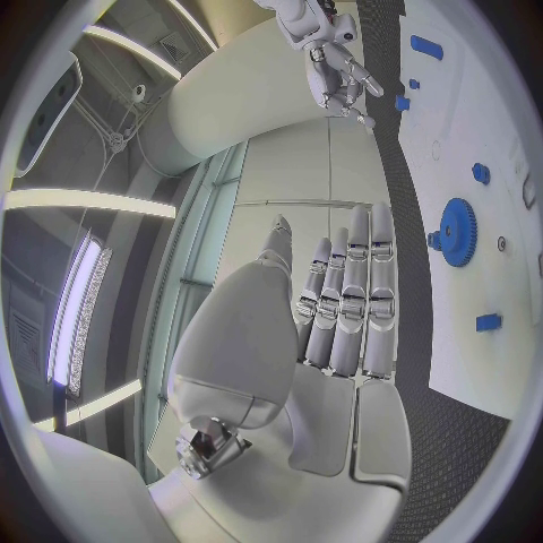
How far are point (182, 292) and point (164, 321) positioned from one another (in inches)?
14.21

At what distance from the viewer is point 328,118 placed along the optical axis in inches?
50.92

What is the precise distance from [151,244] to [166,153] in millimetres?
916

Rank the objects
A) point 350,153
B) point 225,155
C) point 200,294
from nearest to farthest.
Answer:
point 350,153
point 200,294
point 225,155

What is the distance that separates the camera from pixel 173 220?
59.24 inches

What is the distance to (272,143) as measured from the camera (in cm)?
154.2

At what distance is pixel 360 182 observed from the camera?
3.424ft

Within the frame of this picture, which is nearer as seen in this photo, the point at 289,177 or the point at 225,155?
the point at 289,177

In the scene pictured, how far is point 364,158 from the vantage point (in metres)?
1.067

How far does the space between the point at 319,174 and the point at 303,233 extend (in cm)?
47.7

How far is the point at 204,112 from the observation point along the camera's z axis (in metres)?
1.108

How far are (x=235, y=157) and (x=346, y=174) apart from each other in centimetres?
151.2

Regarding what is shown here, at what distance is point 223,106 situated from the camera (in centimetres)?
110.6

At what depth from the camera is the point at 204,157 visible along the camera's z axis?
1597mm

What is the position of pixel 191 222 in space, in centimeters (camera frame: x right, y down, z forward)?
(-101.5, -50.6, 170.3)

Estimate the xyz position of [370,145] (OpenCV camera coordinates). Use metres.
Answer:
(0.890, -0.947, 1.070)

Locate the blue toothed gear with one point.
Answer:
(457, 232)
